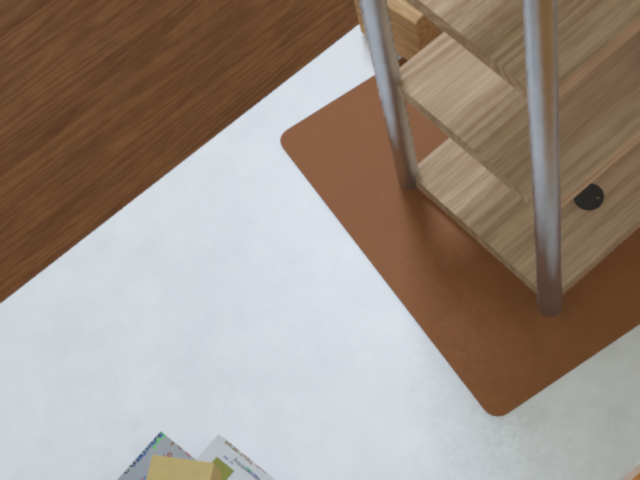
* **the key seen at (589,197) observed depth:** 119.3 cm
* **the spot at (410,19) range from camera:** 124.7 cm
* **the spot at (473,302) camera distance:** 118.2 cm
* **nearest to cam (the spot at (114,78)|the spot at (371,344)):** the spot at (371,344)
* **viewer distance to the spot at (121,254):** 126.6 cm
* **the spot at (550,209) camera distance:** 100.2 cm
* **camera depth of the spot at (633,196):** 119.0 cm
